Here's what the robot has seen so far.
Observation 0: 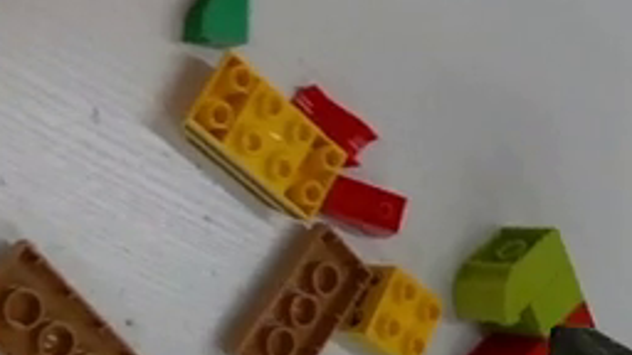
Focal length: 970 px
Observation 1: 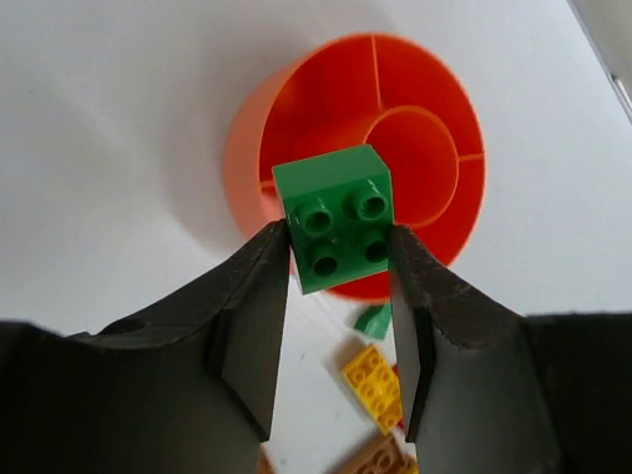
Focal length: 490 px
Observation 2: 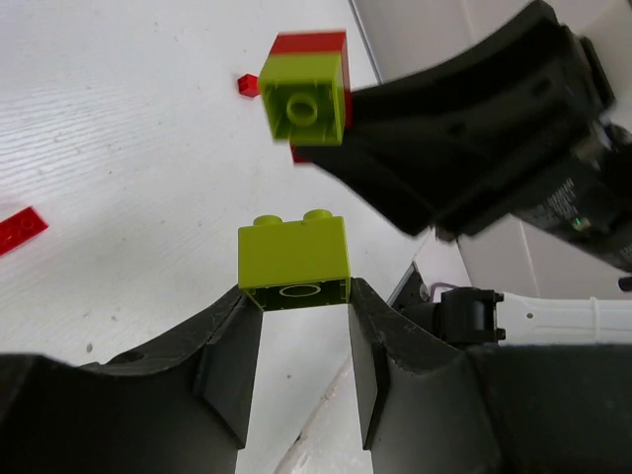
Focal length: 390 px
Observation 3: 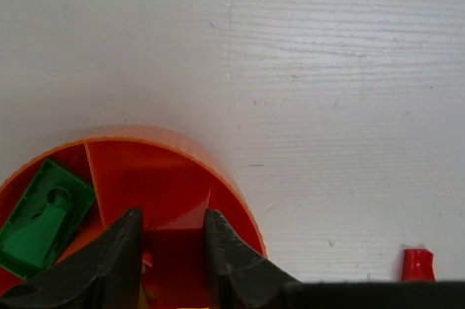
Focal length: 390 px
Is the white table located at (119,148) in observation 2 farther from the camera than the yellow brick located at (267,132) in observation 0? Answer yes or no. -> No.
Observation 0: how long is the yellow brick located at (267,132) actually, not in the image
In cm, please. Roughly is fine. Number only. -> 6
